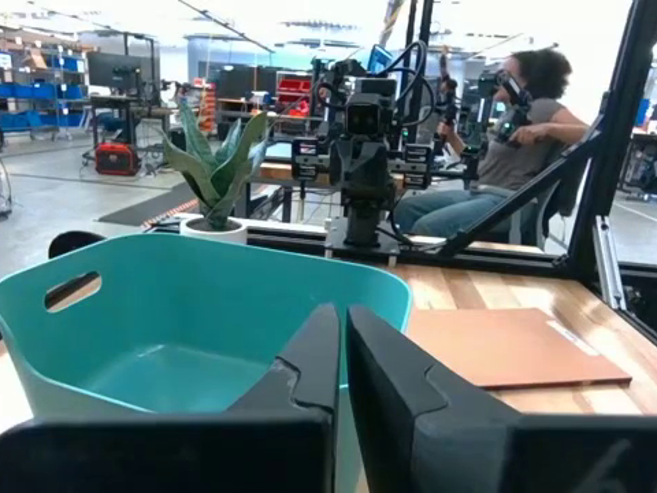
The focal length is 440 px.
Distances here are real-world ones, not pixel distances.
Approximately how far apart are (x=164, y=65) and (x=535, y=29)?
13.138ft

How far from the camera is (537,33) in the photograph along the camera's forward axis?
4.48m

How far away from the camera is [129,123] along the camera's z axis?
16.317 ft

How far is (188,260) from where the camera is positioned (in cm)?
44.1

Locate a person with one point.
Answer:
[529, 111]

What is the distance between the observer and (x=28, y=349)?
1.060 ft

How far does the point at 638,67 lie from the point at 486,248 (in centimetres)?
34.3

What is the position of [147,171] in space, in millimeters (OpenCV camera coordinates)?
(-2168, -893, 5213)

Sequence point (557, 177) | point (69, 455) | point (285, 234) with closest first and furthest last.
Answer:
point (69, 455) < point (557, 177) < point (285, 234)

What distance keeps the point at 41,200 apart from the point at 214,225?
4278mm

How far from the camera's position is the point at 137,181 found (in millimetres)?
4923

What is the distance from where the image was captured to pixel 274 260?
42.0 cm

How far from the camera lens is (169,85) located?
5048 mm

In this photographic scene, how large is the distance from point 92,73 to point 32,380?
5668 mm

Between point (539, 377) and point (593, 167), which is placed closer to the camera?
point (539, 377)

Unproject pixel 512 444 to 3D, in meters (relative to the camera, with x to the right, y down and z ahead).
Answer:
(0.015, 0.017, 0.037)

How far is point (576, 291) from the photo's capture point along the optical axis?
0.70 meters

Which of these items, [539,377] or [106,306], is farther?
[539,377]
